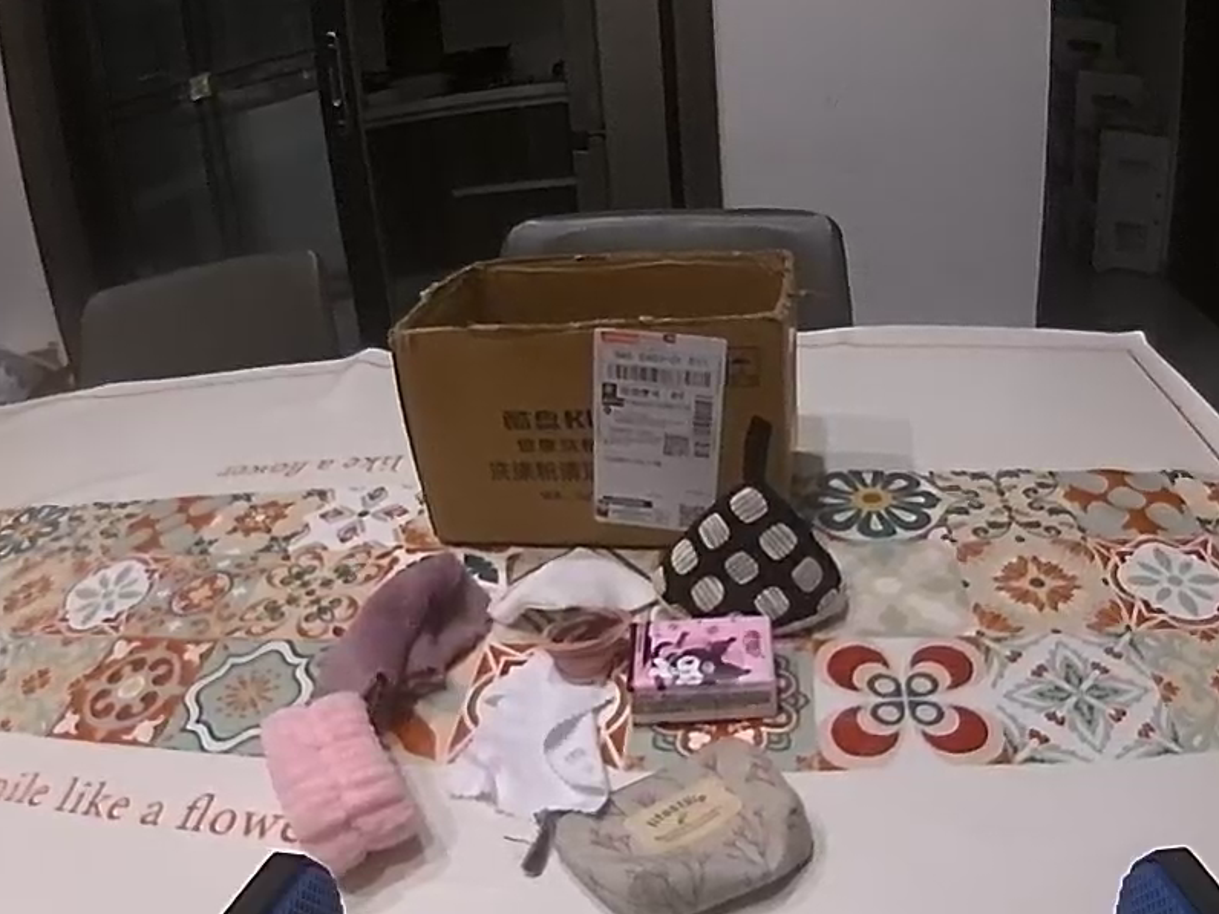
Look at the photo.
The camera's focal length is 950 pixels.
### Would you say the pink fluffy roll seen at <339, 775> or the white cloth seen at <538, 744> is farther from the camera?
white cloth

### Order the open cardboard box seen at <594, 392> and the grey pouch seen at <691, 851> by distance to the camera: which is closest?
grey pouch

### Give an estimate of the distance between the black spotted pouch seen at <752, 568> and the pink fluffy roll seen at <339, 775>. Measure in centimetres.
23.3

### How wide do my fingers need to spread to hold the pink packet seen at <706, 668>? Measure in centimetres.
7.2

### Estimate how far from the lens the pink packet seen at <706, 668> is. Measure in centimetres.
44.7

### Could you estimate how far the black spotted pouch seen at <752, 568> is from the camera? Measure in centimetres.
49.4

